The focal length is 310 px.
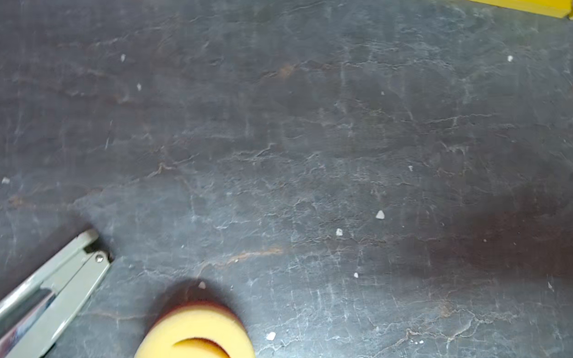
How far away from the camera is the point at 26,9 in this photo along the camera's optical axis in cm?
26.4

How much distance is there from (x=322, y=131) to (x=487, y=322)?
26.3 centimetres

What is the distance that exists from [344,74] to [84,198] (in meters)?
0.28

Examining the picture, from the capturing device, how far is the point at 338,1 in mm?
353

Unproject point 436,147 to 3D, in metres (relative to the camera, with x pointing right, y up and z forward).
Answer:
(0.160, 0.030, 0.362)

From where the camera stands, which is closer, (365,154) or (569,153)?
(365,154)

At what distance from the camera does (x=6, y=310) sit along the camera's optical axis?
199 millimetres

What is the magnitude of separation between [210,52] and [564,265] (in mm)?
450

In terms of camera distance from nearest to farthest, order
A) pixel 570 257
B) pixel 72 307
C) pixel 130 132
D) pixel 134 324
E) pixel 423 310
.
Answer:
pixel 72 307
pixel 134 324
pixel 130 132
pixel 423 310
pixel 570 257

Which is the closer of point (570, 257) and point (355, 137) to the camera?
point (355, 137)

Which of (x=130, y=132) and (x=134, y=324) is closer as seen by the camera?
(x=134, y=324)

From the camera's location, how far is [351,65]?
1.138ft

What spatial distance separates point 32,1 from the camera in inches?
10.48

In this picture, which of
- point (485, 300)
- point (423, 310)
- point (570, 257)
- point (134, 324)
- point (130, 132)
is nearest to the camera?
point (134, 324)

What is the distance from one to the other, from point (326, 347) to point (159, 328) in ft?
0.53

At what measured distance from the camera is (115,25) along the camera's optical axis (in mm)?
284

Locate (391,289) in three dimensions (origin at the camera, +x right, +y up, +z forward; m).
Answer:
(0.106, -0.107, 0.325)

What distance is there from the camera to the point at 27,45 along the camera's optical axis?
260mm

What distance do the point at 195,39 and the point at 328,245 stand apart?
0.23 meters

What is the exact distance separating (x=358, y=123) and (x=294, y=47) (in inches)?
3.88

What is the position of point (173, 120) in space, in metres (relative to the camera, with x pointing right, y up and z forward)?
(-0.108, 0.051, 0.286)

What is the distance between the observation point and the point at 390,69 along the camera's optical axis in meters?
0.36

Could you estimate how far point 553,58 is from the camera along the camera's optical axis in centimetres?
42.3
